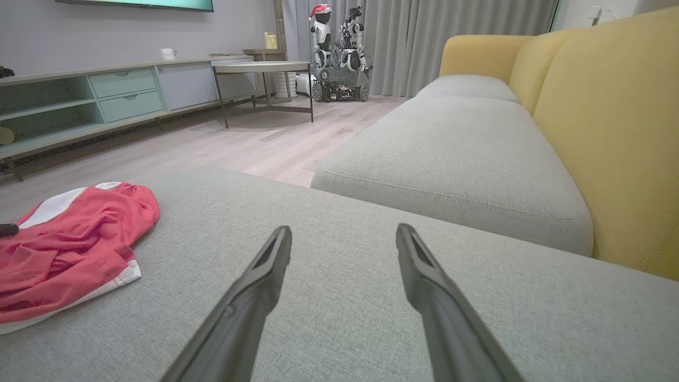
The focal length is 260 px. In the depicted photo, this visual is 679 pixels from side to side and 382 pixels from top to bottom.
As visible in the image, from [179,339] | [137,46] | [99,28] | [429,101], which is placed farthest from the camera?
[137,46]

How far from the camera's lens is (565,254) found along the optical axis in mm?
295

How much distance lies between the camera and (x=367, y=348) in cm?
18.5

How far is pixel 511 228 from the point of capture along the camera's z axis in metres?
0.444

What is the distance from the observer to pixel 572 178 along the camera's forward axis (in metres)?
0.541

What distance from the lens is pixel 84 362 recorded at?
182mm

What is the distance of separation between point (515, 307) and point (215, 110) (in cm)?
316.6

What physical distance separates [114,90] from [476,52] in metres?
2.747

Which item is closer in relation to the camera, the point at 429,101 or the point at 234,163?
the point at 429,101

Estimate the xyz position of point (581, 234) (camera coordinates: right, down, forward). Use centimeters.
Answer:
(40.4, 3.7, 42.6)

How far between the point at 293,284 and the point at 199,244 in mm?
129

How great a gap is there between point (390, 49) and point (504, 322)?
372.5cm

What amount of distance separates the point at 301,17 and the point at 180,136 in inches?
100.59

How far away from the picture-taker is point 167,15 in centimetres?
205.3

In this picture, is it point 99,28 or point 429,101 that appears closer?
point 429,101

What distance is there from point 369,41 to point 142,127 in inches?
107.71

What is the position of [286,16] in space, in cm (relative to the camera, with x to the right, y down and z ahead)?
(-66.2, -244.3, 319.9)

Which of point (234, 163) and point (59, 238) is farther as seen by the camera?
point (234, 163)

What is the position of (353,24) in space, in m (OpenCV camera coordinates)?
(0.153, -2.125, 2.919)

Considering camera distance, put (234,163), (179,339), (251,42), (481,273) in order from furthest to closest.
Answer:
(251,42)
(234,163)
(481,273)
(179,339)

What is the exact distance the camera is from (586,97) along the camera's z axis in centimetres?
64.1

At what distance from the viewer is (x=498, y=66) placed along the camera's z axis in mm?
2130

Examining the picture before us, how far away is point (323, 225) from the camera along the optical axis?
32.4 centimetres
